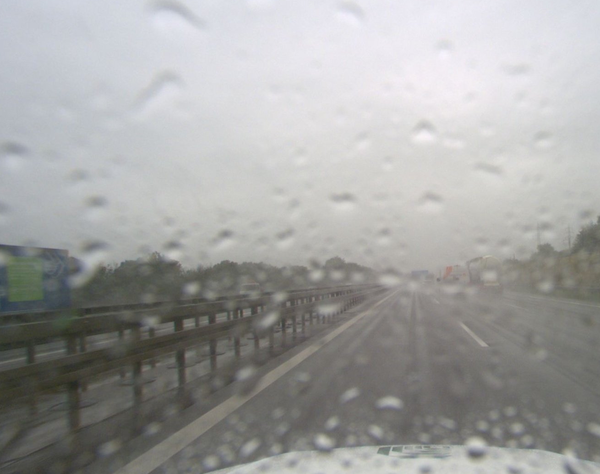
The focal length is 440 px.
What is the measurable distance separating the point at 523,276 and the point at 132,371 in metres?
38.9

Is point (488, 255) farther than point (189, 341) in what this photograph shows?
Yes

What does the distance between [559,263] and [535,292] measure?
3.45 meters

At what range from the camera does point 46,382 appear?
18.2ft

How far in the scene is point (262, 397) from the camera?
6379 mm

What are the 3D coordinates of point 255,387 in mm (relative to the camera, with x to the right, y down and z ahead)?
(-576, 2136, 6541)

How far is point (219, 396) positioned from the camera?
6294 millimetres

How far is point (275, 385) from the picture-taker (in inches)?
272

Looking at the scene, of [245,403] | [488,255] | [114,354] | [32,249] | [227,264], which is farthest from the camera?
[227,264]

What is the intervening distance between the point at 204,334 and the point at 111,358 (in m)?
2.50

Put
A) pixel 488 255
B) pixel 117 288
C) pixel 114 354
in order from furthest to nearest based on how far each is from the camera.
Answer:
pixel 117 288 → pixel 488 255 → pixel 114 354

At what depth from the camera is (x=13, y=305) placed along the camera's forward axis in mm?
23337

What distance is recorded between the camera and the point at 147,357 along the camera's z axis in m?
7.33

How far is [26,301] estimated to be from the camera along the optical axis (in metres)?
23.9

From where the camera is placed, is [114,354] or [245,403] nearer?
[245,403]

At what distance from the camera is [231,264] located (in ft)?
252

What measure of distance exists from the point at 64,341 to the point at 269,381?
2662 millimetres

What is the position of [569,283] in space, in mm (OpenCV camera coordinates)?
(24860, 4061, 36411)

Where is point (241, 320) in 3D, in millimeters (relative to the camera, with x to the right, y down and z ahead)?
(-1238, 1956, 10844)

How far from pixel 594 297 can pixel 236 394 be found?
27388mm

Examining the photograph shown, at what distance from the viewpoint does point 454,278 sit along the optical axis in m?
29.7

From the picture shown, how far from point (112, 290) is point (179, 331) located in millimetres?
42306
